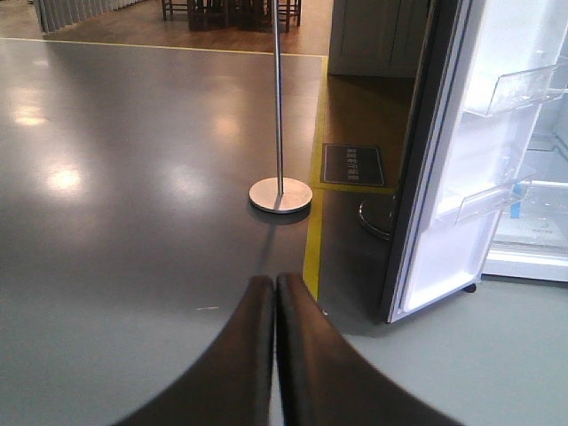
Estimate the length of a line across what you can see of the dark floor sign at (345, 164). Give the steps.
Actual span ≈ 27.6 cm
Edges: (324, 163), (380, 167)
Apparent span = √((380 - 324)² + (167 - 163)²) = 56 px
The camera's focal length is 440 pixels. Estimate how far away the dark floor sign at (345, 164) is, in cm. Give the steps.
Depth = focal length × actual span / apparent span = 440 × 27.6 / 56 = 216.9 cm
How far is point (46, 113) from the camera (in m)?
2.763
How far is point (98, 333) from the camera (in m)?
1.255
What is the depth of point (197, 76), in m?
3.456
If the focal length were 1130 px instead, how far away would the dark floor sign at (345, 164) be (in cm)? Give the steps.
Depth = focal length × actual span / apparent span = 1130 × 27.6 / 56 = 556.9 cm
